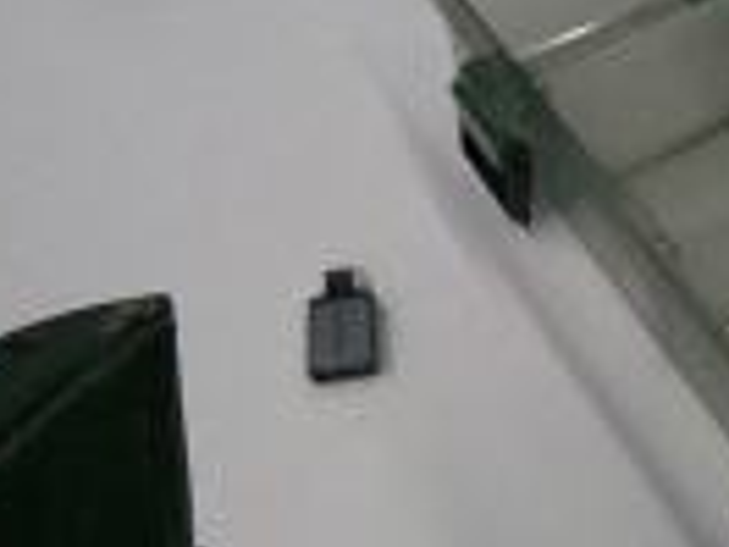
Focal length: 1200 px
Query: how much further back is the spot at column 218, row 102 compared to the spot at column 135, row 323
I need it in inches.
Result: 9.1 inches
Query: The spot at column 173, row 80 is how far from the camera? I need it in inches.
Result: 12.9 inches
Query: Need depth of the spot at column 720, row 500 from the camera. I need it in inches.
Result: 8.9 inches
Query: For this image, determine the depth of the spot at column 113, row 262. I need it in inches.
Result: 11.7 inches
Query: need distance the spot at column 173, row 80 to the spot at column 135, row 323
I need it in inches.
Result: 9.8 inches
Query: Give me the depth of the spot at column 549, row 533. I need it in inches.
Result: 9.1 inches
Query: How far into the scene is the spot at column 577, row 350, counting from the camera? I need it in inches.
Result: 10.0 inches
